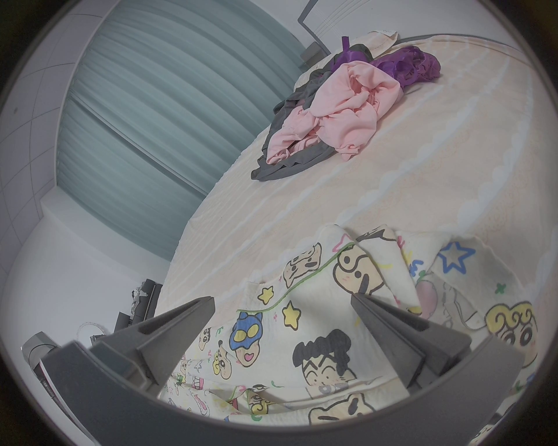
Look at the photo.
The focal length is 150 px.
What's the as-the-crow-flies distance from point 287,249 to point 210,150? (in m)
1.492 m
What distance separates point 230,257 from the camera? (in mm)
291 mm
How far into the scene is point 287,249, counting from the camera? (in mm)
187 mm
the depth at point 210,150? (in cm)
129.8 cm
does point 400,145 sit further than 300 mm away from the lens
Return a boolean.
false
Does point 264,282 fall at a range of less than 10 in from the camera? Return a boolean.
true
